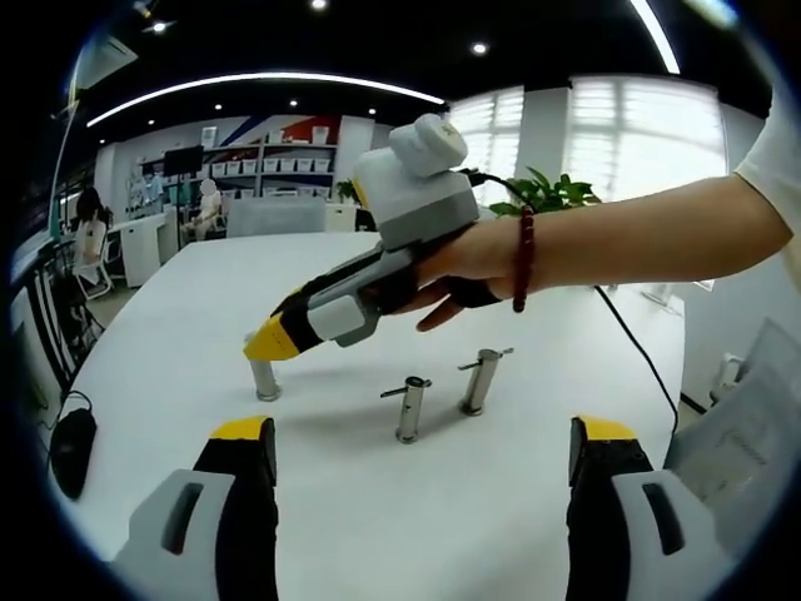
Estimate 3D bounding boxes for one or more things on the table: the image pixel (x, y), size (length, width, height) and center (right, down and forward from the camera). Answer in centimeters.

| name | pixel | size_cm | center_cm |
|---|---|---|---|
| silver metal faucet | [406, 432] | [2.9, 0.7, 6.3] | [0.1, 8.5, 18.5] |

